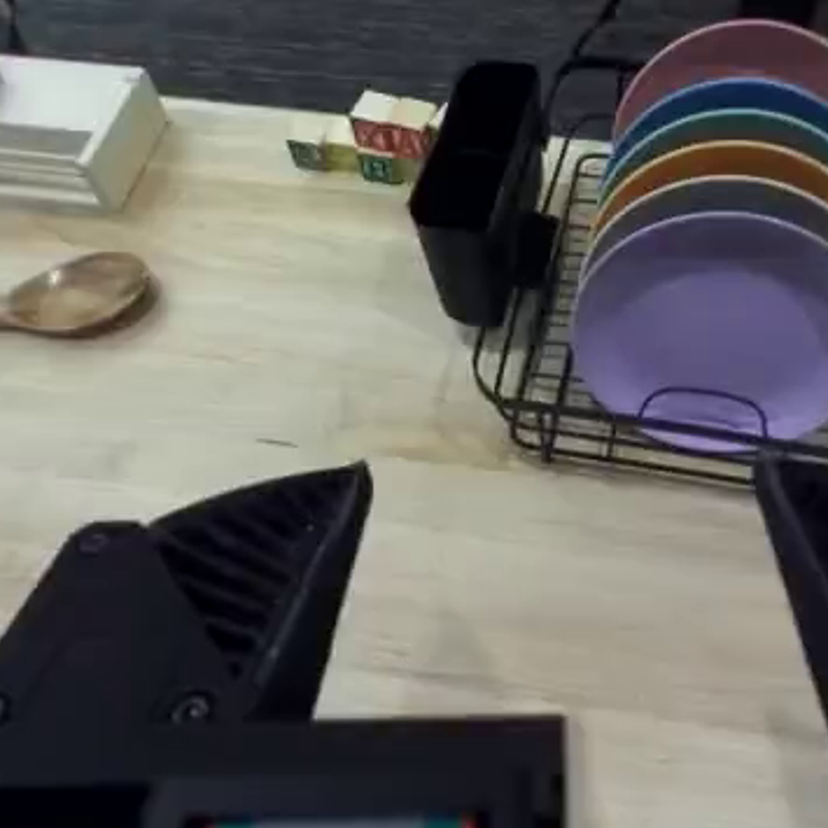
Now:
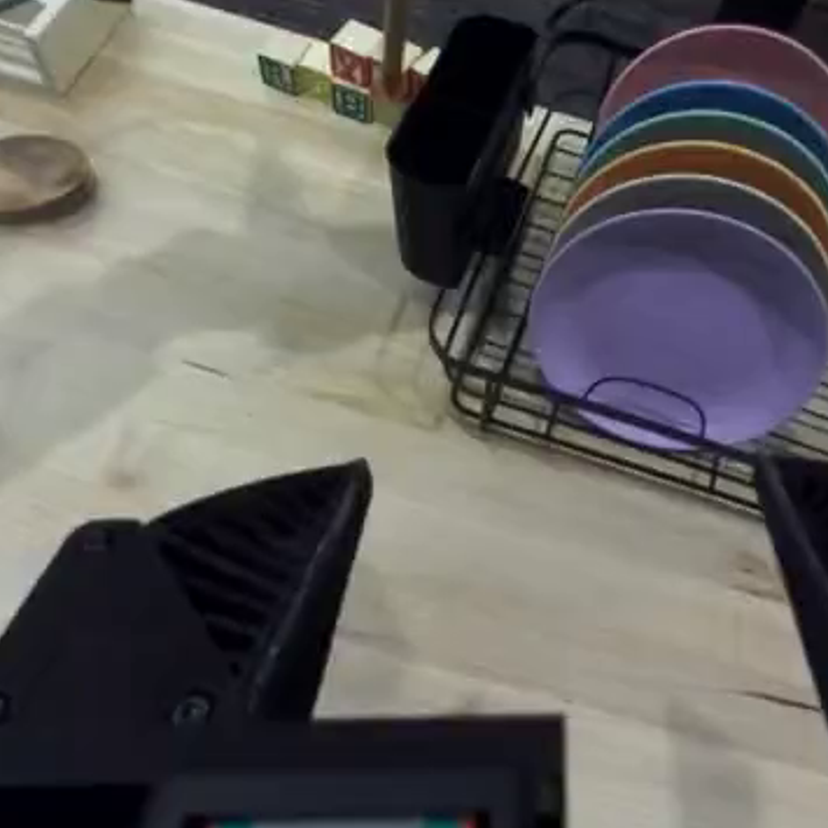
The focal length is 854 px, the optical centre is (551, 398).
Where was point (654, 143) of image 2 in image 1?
[667, 152]
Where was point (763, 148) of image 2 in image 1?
[778, 138]
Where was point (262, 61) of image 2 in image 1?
[291, 146]
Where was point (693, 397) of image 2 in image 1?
[750, 397]
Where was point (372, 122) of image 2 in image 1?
[400, 183]
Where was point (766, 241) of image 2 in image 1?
[790, 230]
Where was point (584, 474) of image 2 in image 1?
[652, 490]
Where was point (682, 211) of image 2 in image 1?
[700, 215]
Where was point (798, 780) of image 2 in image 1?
out of view
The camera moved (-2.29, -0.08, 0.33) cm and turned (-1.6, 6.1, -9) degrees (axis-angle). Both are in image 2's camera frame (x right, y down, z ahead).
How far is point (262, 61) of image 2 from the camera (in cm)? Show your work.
In image 1: (291, 146)
Lens distortion: small
Without the rotation = (291, 146) rotated by (1.6, -6.1, 9) degrees = (233, 63)
Parallax in x = 233 − 262 = -29 px
Pixels from centre = 233 − 551 = -318 px
Depth = (focal length × move right − pixels from centre × move ahead) / parallax = (854 × (-2.29) − (-318) × 0.33) / (-29) = (-1955.66 − (-104.94)) / (-29) = -1850.72 / (-29) = 63.8 cm
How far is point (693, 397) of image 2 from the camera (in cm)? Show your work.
In image 1: (750, 397)
Lens distortion: small
Without the rotation = (750, 397) rotated by (1.6, -6.1, 9) degrees = (656, 397)
Parallax in x = 656 − 693 = -37 px
Pixels from centre = 656 − 551 = 105 px
Depth = (focal length × move right − pixels from centre × move ahead) / parallax = (854 × (-2.29) − 105 × 0.33) / (-37) = (-1955.66 − 34.65) / (-37) = -1990.31 / (-37) = 53.8 cm
